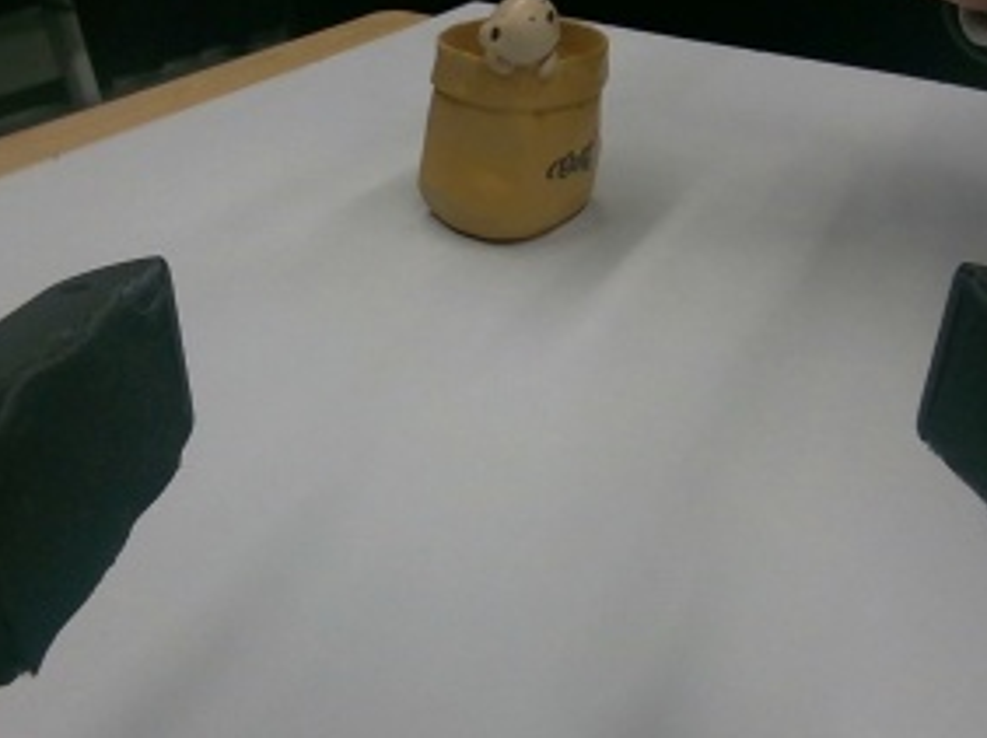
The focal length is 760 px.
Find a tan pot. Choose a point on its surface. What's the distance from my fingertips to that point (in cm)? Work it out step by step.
Where the fingertips would meet: at (568, 331), depth ≈ 11.2 cm
Tan pot: at (512, 138), depth ≈ 30.9 cm
Ahead = object depth - fingertip depth = 30.9 - 11.2 = 19.7 cm
Right of the fingertips ≈ -0.5 cm
Down from the fingertips ≈ -7.5 cm
Total distance = sqrt(ahead^2 + right^2 + down^2) = sqrt(19.7^2 + (-0.5)^2 + (-7.5)^2) = 21.1 cm
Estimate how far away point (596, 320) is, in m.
0.29
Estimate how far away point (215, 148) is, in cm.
41.6
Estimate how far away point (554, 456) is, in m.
0.23
